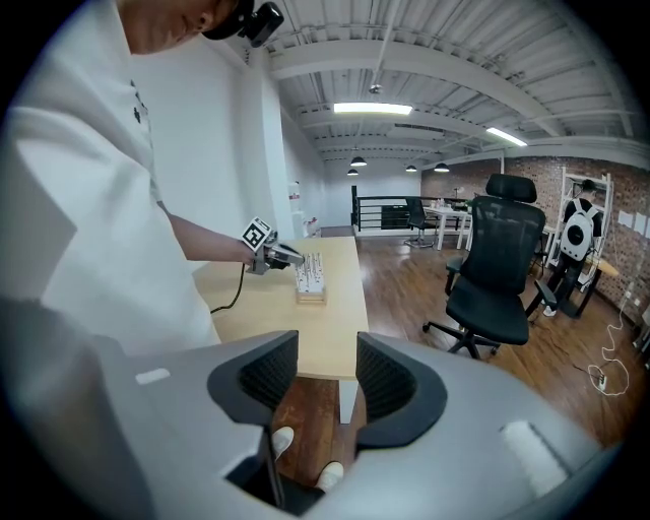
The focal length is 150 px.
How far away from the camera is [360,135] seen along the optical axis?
3734 mm

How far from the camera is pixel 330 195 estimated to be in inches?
207.13

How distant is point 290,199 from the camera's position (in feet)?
6.961

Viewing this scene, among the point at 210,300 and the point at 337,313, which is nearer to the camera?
the point at 337,313

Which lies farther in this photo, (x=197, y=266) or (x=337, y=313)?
(x=197, y=266)

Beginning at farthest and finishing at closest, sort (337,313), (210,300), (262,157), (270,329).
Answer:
(262,157) > (210,300) > (337,313) > (270,329)

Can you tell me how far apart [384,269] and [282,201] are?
160.4 cm

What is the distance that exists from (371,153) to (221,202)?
5.288 metres

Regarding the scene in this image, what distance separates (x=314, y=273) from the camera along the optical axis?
46.9 cm

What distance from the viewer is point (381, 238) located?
3429mm

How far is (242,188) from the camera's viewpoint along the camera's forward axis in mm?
1272

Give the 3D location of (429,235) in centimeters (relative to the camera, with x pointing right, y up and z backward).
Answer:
(245.5, 57.7, -332.5)

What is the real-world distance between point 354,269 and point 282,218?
1.250 m

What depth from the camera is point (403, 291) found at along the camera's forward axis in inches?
63.19

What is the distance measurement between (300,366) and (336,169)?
5.800m

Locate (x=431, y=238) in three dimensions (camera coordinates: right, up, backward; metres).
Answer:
(2.364, 0.475, -3.130)

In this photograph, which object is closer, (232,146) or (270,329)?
(270,329)

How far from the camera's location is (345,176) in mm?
5005

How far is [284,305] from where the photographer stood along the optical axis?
1.596ft

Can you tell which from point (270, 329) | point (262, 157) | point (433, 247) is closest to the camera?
point (270, 329)

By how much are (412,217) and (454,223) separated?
198.7 cm

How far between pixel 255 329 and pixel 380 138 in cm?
551.3

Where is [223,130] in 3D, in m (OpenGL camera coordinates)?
(-0.875, 1.083, -0.923)
